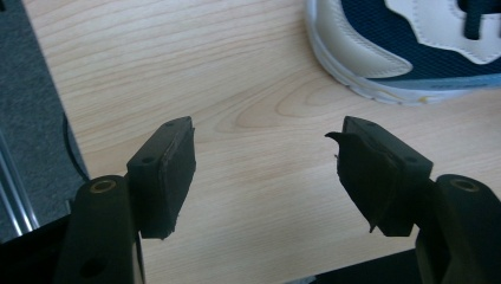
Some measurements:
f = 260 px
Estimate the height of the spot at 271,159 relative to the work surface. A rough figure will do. It's 0 cm up.
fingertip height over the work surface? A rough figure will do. I'd estimate 8 cm.
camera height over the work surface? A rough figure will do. It's 19 cm up.
